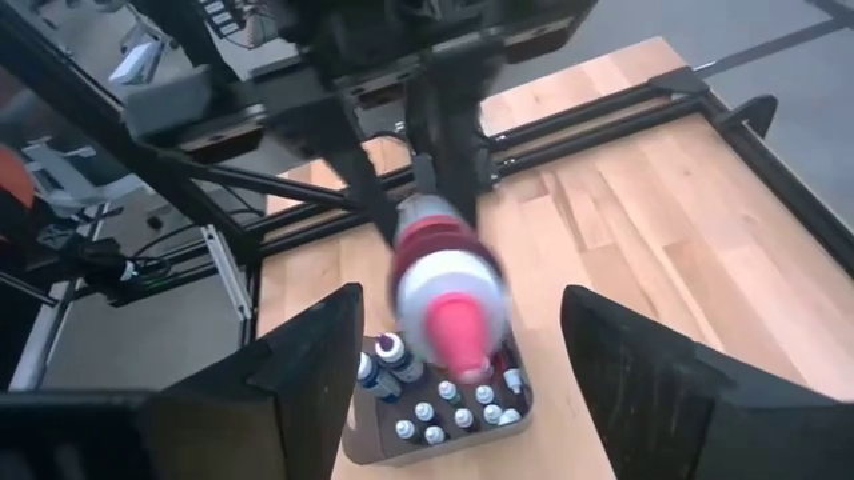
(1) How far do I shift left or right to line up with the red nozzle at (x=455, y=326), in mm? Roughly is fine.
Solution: From here, 4 millimetres left.
